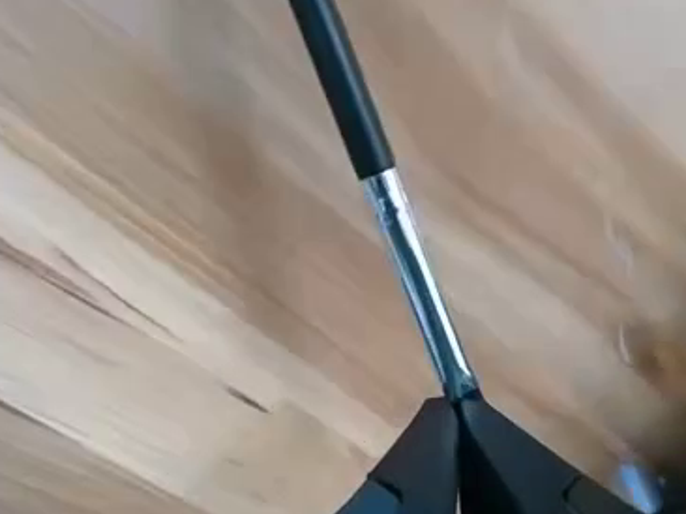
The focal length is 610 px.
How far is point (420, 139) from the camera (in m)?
0.113
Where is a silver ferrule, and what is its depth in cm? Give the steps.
Pixel: (383, 184)
Opposite edges: (377, 175), (465, 394)
Size in the image = √((465 - 377)² + (394 - 175)²) = 236 px
Physical size ≈ 4.0 cm
Depth = focal length × physical size / size in the image = 610 × 4.0 / 236 = 10.3 cm
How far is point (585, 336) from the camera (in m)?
0.138
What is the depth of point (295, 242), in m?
0.122
